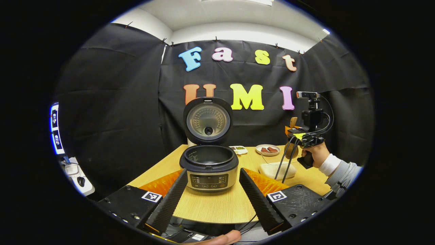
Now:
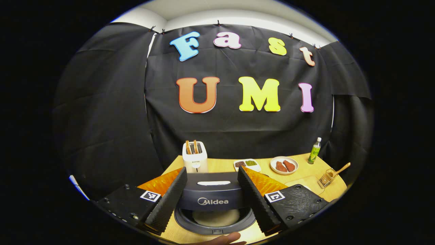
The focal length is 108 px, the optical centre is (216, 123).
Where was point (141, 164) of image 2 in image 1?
[149, 151]
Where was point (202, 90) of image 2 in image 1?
[202, 94]
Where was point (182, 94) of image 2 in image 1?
[187, 96]
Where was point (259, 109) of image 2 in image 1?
[246, 108]
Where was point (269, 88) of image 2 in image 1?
[254, 92]
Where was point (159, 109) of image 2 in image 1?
[169, 107]
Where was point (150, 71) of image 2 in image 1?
[162, 77]
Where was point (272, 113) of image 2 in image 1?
[257, 111]
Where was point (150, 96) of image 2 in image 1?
[162, 97]
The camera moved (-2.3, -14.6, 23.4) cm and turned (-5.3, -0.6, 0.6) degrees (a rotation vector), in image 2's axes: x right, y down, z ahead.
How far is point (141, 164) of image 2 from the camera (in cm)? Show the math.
Same point in image 1: (149, 151)
Lens distortion: too large to triangulate
Depth ~ 65.6 cm
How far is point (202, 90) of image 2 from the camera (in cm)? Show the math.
Same point in image 1: (202, 94)
Lens distortion: too large to triangulate
Depth ~ 75.0 cm
